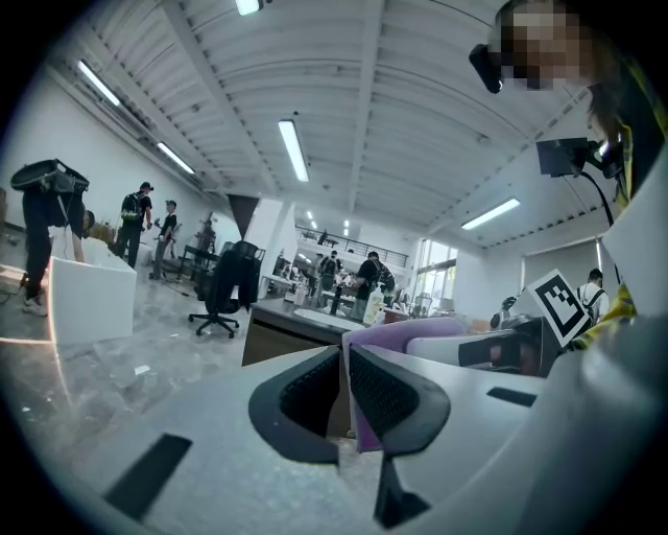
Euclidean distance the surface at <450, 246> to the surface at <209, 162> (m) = 6.18
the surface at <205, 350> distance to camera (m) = 1.13
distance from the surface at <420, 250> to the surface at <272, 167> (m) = 4.54
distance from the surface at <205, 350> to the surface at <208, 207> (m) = 4.51
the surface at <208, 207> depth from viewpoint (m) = 3.73
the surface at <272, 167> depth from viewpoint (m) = 2.77
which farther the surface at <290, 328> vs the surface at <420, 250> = surface at <420, 250>
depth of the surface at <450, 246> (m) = 3.44
